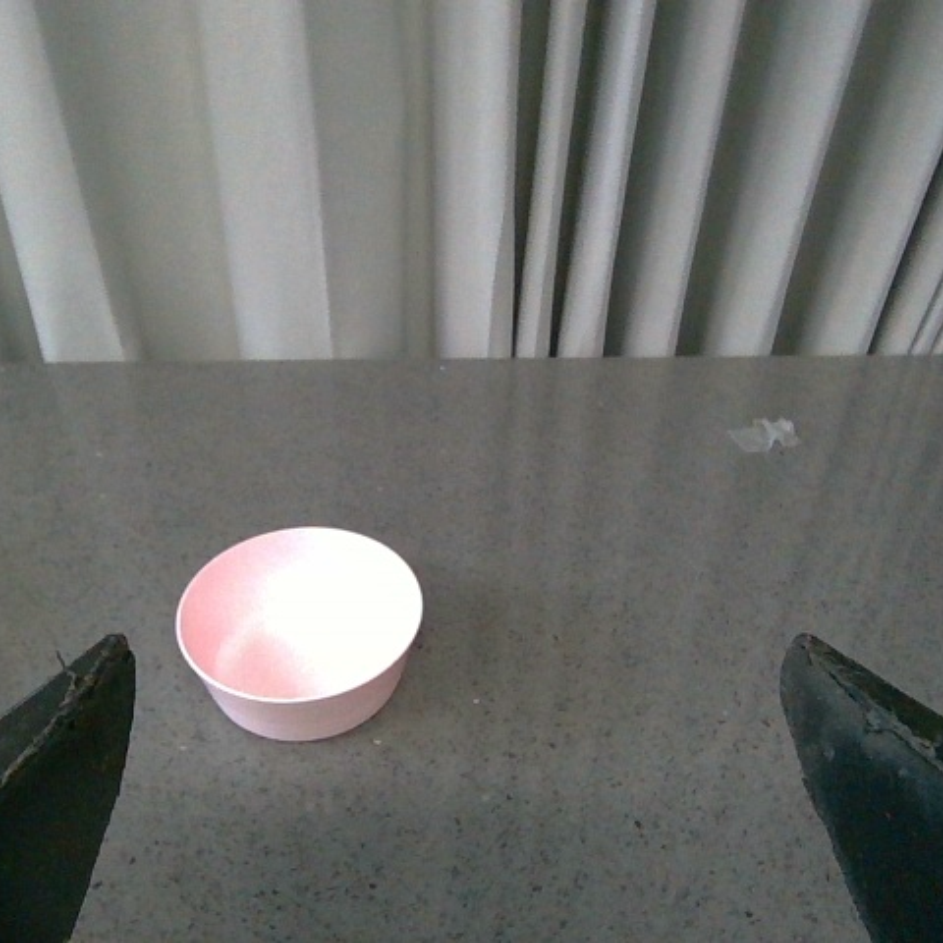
[INFO] the bowl grip opening: 0.12 meters
[INFO] measured depth of the bowl: 0.42 meters
